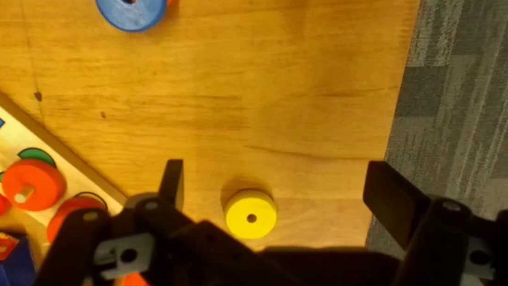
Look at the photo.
Input: So if the round yellow block at (241, 216) were to go to where the pegged wooden board at (12, 135) is, what's that move in the camera's left/right, up/down and forward/back? Roughly is fine.
Output: left by 15 cm / up by 6 cm / back by 2 cm
Input: Is the round yellow block at (241, 216) wider than 2 cm across? (Y/N)
Output: Y
